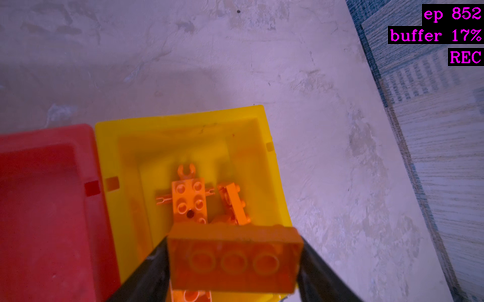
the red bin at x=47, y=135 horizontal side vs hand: Left
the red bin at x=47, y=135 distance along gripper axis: 0.9 inches
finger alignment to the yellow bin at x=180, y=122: Left 1.3 inches, then up 1.9 inches
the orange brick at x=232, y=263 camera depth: 3.0 inches
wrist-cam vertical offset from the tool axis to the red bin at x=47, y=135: Up 2.0 inches
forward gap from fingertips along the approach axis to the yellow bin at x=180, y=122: 2.0 inches
